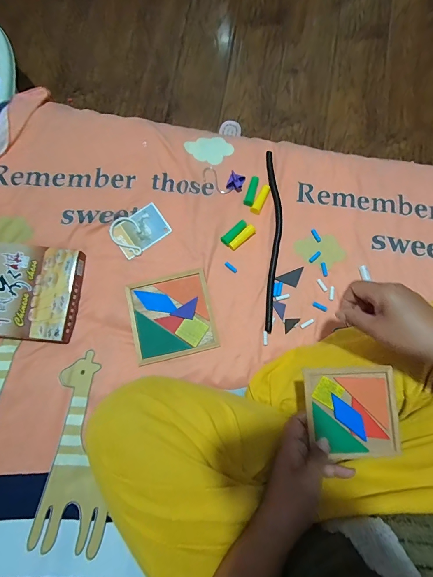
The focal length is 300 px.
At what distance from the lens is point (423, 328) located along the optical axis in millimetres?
326

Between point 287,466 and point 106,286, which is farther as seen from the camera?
point 106,286

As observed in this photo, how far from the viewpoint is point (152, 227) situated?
0.58 metres

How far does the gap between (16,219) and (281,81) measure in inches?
43.73

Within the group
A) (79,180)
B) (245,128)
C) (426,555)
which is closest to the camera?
(426,555)

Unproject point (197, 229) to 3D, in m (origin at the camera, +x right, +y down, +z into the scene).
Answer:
(-0.037, -0.112, 0.580)

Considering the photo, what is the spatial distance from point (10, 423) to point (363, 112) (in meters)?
1.43

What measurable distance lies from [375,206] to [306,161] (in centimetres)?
16.0

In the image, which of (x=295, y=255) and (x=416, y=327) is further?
(x=295, y=255)

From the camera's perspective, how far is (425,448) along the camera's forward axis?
0.37 metres

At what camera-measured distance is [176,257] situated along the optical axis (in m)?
0.58

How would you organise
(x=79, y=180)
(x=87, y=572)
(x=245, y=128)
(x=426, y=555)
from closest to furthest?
1. (x=426, y=555)
2. (x=87, y=572)
3. (x=79, y=180)
4. (x=245, y=128)

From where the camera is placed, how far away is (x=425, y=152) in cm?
112.3

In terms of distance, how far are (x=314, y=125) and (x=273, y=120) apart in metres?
0.17

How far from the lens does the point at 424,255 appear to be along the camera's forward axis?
1.879ft

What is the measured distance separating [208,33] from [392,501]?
1.57 m

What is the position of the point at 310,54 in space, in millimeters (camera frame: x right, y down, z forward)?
(372, -930, 1202)

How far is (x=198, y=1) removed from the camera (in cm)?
126.0

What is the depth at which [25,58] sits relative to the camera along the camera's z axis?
1.18 meters

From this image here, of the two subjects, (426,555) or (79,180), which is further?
(79,180)

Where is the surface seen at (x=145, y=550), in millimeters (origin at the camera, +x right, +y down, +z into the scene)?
(-77, 282, 327)

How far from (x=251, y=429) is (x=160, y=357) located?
22.4 cm

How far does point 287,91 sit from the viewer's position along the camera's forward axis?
117.1 cm
